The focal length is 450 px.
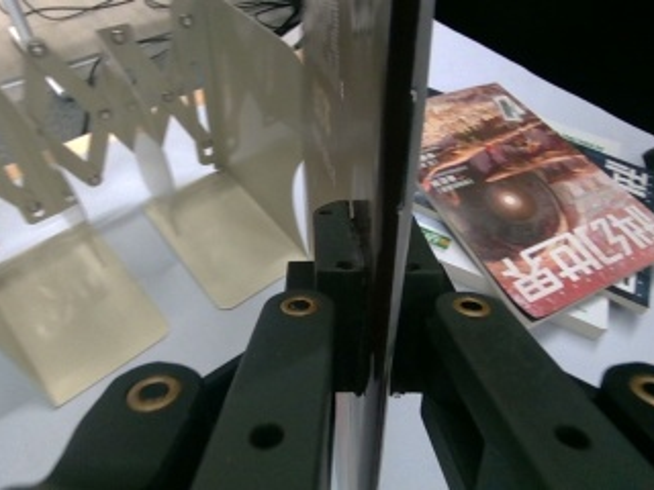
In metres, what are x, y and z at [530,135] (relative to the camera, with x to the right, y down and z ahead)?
(0.211, -0.114, 0.457)

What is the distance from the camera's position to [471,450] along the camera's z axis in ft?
0.224

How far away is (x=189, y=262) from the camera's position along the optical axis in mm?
363

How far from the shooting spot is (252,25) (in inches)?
10.69

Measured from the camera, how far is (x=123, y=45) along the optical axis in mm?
298

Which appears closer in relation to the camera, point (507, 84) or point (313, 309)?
point (313, 309)

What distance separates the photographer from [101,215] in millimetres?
386

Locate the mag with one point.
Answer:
[379, 154]

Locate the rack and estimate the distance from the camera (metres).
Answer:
(52, 184), 0.333 metres

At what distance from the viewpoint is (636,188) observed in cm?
43.3

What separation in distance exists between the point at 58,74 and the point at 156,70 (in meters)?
0.065

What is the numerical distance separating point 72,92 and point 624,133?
586 millimetres

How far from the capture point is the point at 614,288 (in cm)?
35.1

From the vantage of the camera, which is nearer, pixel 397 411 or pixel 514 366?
pixel 514 366

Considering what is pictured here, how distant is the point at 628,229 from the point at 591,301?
0.282ft

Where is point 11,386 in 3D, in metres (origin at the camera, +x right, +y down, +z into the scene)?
(-0.210, 0.095, 0.294)

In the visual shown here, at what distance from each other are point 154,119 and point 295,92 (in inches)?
5.71

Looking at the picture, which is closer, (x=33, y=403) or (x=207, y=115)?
(x=33, y=403)

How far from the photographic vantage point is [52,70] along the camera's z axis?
11.18 inches
